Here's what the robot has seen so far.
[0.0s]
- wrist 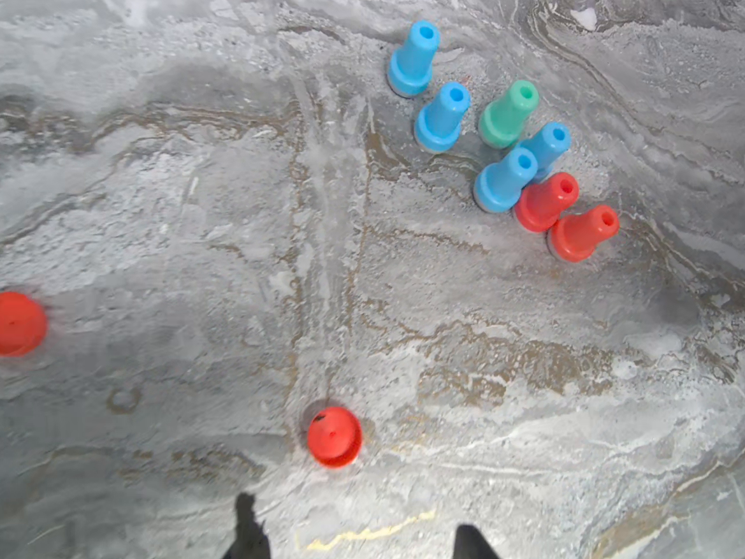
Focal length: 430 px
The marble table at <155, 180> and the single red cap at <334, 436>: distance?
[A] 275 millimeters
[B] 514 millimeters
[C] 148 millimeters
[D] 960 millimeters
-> [C]
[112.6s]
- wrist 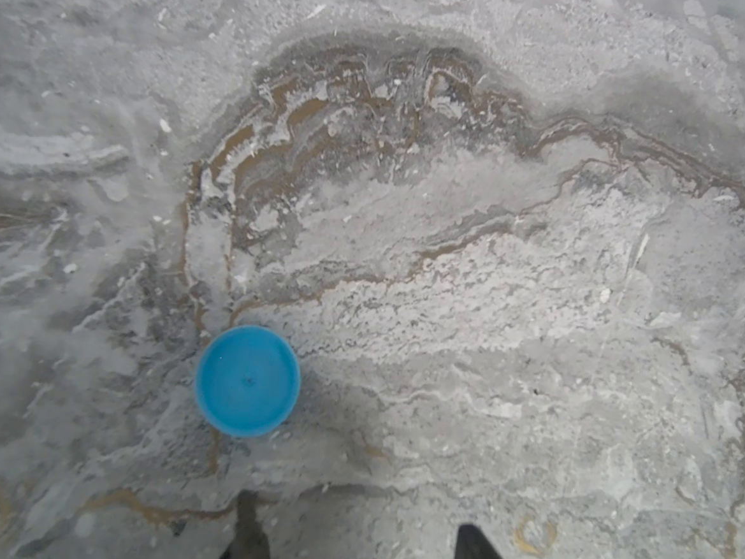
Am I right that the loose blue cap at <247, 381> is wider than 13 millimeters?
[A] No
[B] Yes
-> [B]
